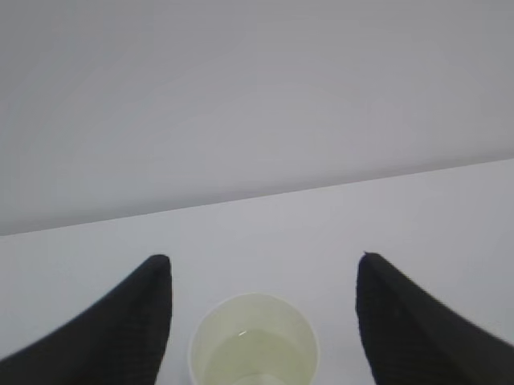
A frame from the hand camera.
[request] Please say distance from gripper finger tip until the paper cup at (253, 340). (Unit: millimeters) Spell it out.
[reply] One hundred fifty millimetres.
